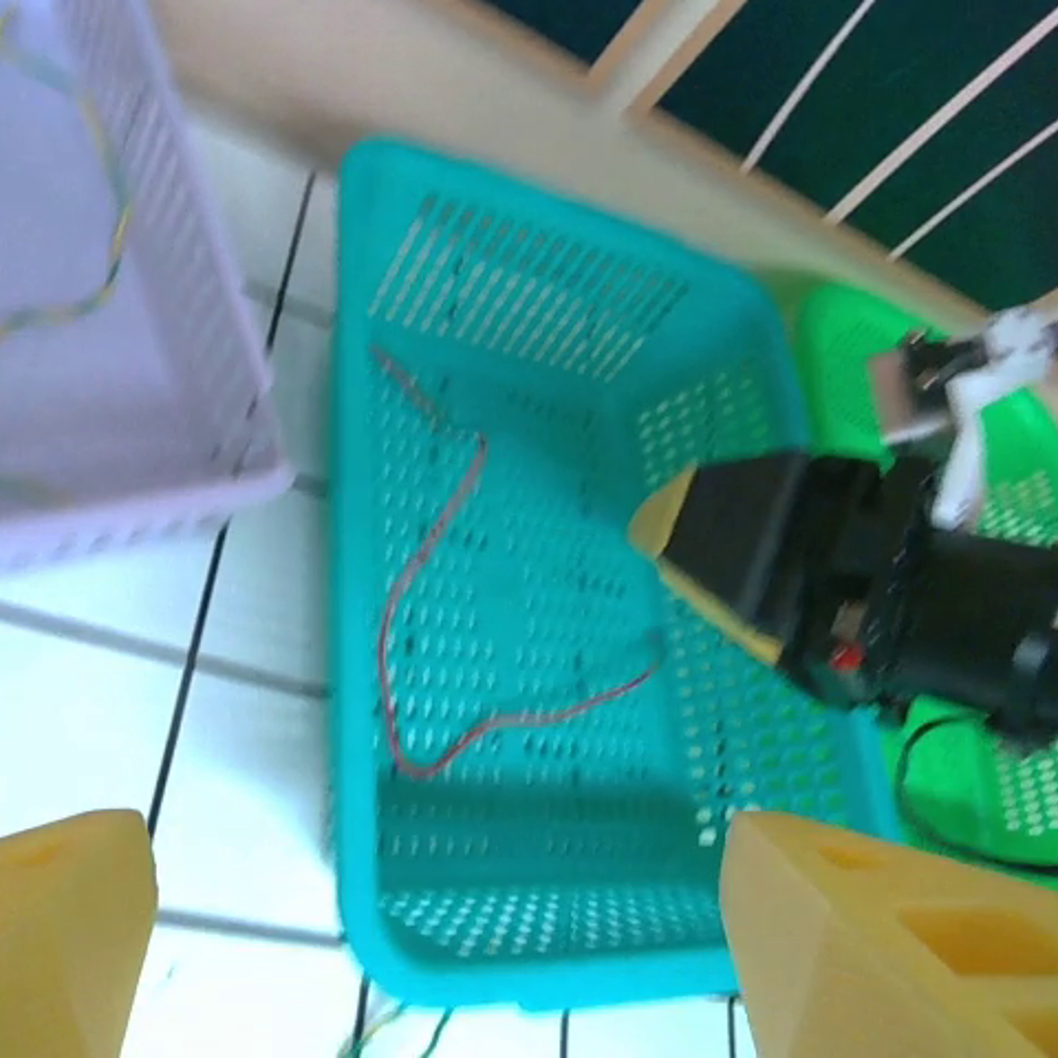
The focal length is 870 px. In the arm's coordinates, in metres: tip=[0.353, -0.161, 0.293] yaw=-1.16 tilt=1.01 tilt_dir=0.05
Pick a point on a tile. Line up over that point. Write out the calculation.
Tile: pixel (241, 827)
Spot straight below the gripper: (57, 925)
Gap right in the picture ≈ 0.065 m
Gap up in the picture ≈ 0.038 m
Picture right, in the arm's axes = (cos(yaw), sin(yaw)) = (cos(-1.16), sin(-1.16)) = (0.399, -0.917)
Picture up, in the arm's axes = (-sin(yaw), cos(yaw)) = (0.917, 0.399)
Move = gap right · picture right + gap up · picture up = 0.065 · (0.399, -0.917) + 0.038 · (0.917, 0.399) = (0.061, -0.044) m
Target = tip + move = (0.353, -0.161) + (0.061, -0.044) = (0.414, -0.205) m
Length of the move = √(0.061² + (-0.044)²) = 0.075 m
Lined up to begin with (within 0.02 m)? 0.075 ≥ 0.02, so no
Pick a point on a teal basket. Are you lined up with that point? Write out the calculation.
Teal basket: pixel (545, 876)
Spot straight below the gripper: (57, 925)
Gap right in the picture ≈ 0.211 m
Gap up in the picture ≈ 0.025 m
Picture right, in the arm's axes = (cos(yaw), sin(yaw)) = (cos(-1.16), sin(-1.16)) = (0.399, -0.917)
Picture up, in the arm's axes = (-sin(yaw), cos(yaw)) = (0.917, 0.399)
Move = gap right · picture right + gap up · picture up = 0.211 · (0.399, -0.917) + 0.025 · (0.917, 0.399) = (0.107, -0.184) m
Target = tip + move = (0.353, -0.161) + (0.107, -0.184) = (0.460, -0.345) m
Length of the move = √(0.107² + (-0.184)²) = 0.213 m
Lined up (within 0.02 m)? 0.213 ≥ 0.02, so no
